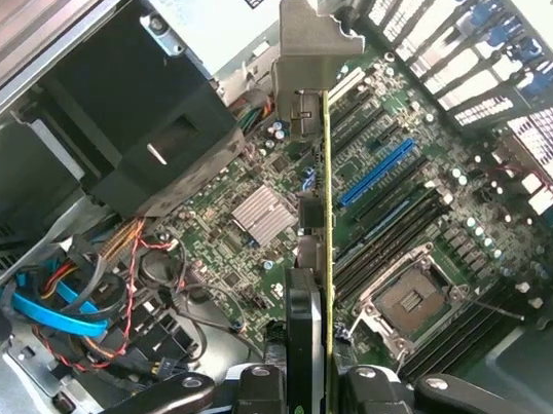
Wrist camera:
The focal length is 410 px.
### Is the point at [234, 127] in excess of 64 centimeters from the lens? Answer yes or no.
no

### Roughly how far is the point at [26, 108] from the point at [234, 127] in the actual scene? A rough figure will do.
about 13 centimeters

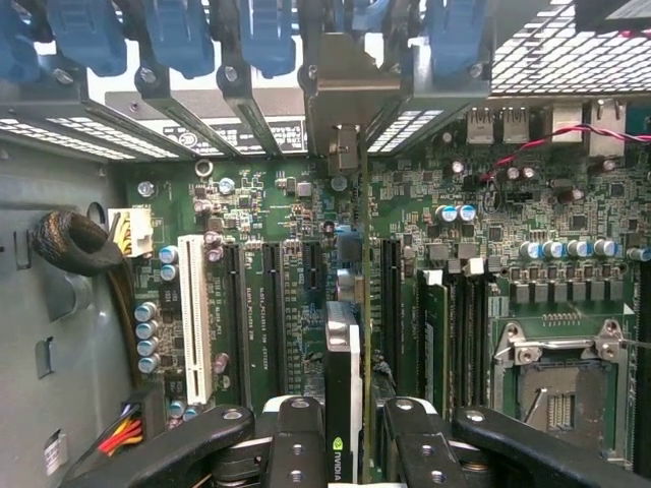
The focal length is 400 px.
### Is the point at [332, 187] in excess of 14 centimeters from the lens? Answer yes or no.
yes

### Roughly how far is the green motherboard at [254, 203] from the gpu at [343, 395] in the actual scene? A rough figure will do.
about 11 centimeters

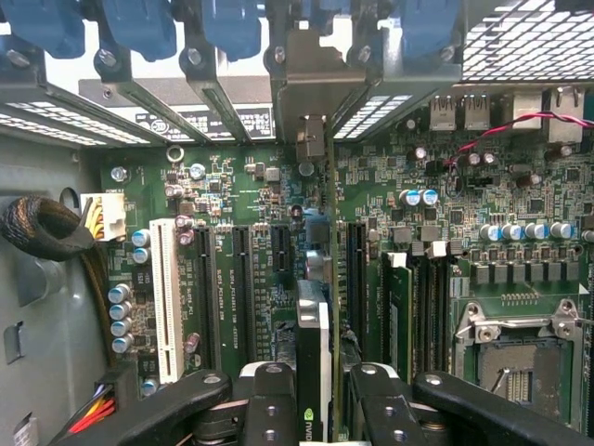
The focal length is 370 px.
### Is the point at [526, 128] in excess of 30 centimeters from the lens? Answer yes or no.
no

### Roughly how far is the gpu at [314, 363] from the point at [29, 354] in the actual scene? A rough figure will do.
about 12 centimeters

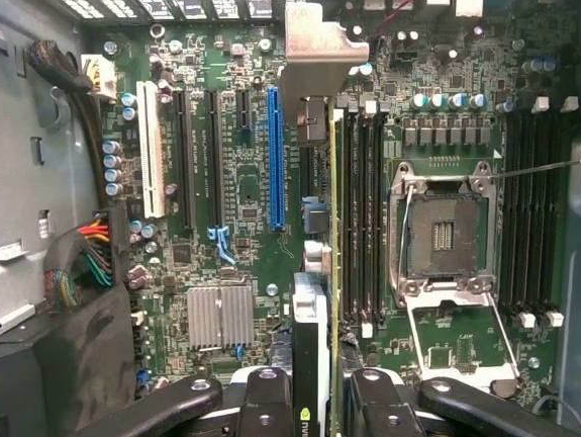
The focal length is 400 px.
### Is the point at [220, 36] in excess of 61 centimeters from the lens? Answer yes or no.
no

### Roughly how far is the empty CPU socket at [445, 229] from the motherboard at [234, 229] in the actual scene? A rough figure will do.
about 15 centimeters

